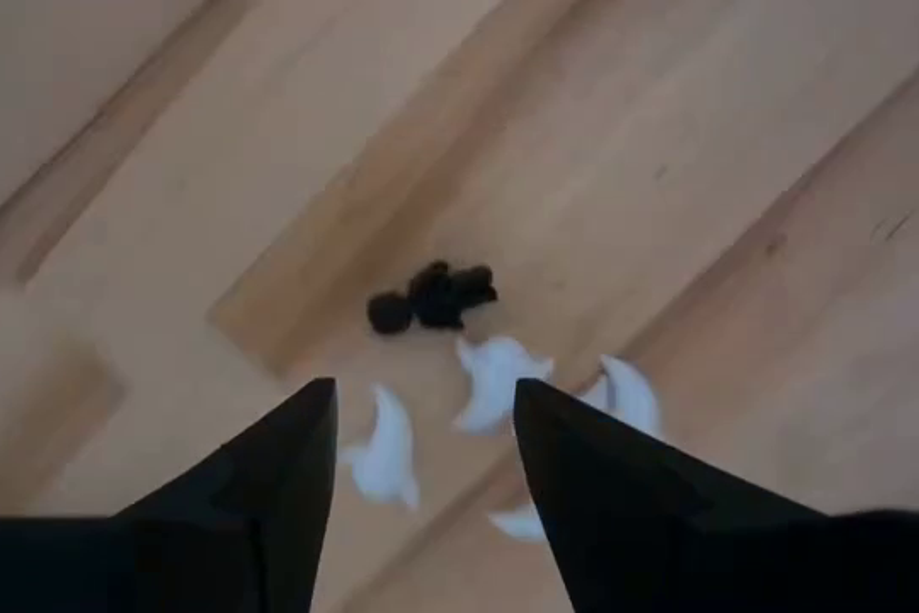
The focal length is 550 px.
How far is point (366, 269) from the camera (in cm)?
15.4
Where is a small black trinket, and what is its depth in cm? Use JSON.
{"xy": [433, 297], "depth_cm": 15.0}
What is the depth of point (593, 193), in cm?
15.2
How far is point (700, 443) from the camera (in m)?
0.17
